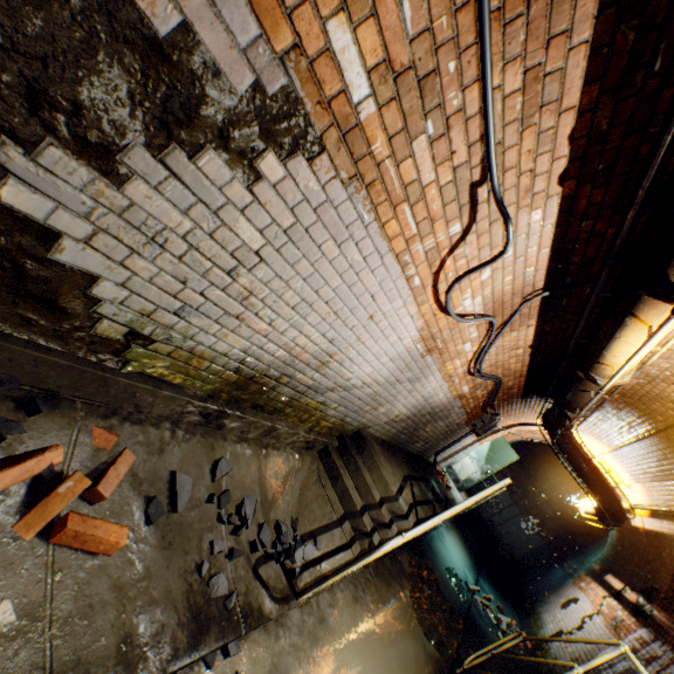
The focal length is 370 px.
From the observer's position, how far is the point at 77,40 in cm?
110

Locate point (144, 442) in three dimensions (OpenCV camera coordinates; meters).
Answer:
(-1.20, 0.67, 2.33)

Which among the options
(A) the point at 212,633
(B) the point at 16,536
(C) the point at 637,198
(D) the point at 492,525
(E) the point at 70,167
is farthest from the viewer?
(D) the point at 492,525

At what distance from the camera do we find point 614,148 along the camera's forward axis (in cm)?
214

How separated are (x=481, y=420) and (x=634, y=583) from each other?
515 centimetres

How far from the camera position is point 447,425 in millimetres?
7280

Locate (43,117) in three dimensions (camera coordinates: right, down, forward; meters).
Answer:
(-0.90, -0.67, 1.19)

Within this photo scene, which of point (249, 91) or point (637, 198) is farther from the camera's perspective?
point (637, 198)

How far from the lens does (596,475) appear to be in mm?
7519

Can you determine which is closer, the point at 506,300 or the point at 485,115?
the point at 485,115

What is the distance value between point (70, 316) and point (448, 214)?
83.2 inches

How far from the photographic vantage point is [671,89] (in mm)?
1833

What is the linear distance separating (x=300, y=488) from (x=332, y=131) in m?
3.46

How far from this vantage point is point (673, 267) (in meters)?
2.10

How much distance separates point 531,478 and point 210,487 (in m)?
17.8

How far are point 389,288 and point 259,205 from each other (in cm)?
124

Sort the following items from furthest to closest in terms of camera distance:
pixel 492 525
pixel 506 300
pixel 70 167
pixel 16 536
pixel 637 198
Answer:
pixel 492 525
pixel 506 300
pixel 637 198
pixel 16 536
pixel 70 167

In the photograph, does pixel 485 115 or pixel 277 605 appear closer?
pixel 485 115

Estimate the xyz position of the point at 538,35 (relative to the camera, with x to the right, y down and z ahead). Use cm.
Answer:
(84, -124, 159)

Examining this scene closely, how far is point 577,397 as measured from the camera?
16.0 ft

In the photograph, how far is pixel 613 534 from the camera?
432 inches

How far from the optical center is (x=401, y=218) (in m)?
2.20

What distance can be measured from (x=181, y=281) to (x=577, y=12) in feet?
6.70
